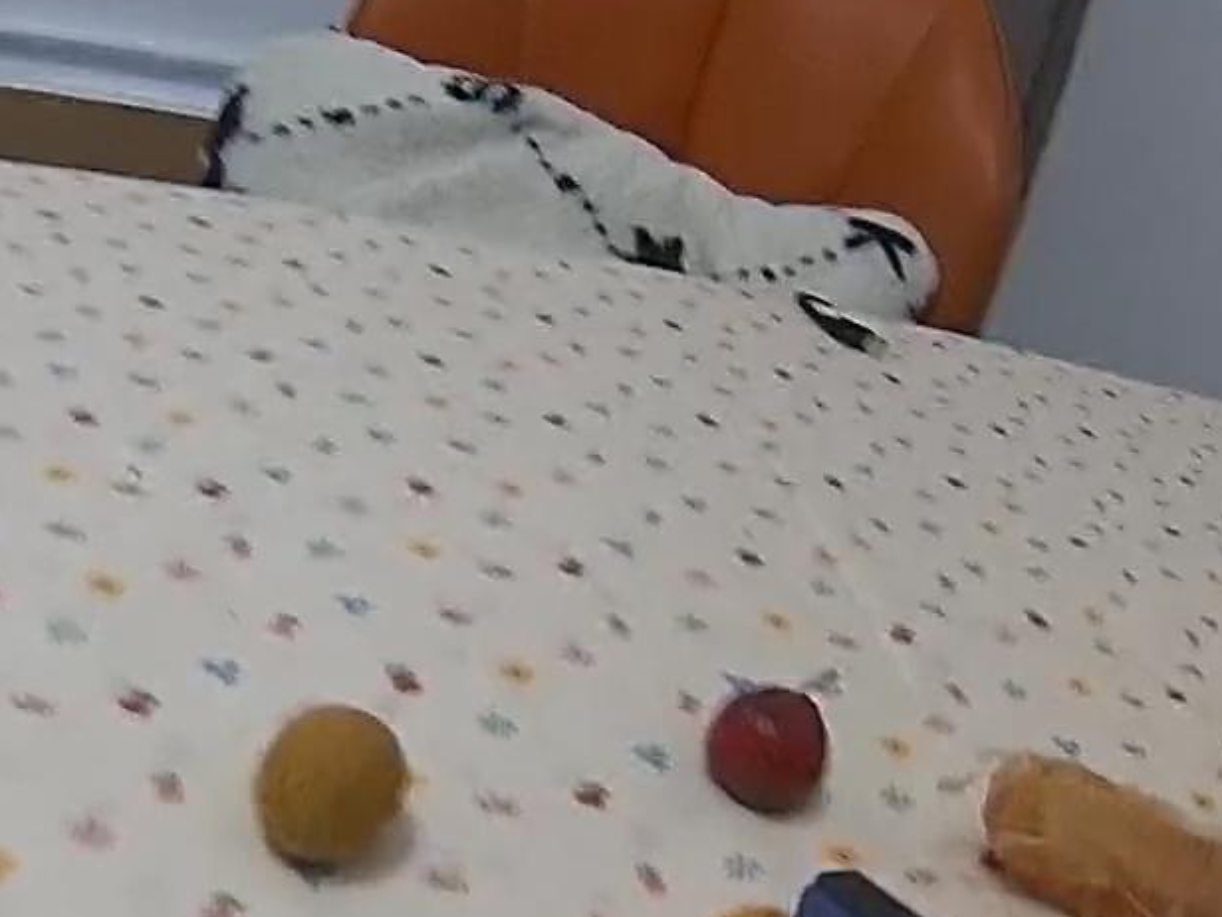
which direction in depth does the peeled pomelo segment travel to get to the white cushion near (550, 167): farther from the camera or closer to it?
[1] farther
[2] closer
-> 1
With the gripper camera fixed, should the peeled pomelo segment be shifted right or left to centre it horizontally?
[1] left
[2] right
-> 1
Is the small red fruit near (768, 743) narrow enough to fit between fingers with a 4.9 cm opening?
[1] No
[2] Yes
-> 2
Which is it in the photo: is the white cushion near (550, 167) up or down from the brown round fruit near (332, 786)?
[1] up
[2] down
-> 1
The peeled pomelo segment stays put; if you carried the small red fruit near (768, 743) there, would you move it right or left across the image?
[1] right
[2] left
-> 1
